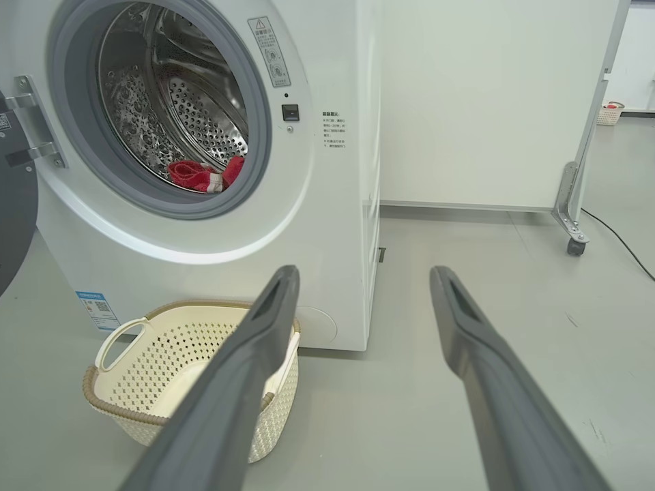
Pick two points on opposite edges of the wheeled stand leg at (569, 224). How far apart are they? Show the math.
Actual size ≈ 24.6 cm
Edges: (563, 173), (574, 255)
Apparent size = √((574 - 563)² + (255 - 173)²) = 83 px
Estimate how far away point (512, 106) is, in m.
0.885
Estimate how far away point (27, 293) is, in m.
0.828
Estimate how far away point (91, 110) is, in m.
0.488
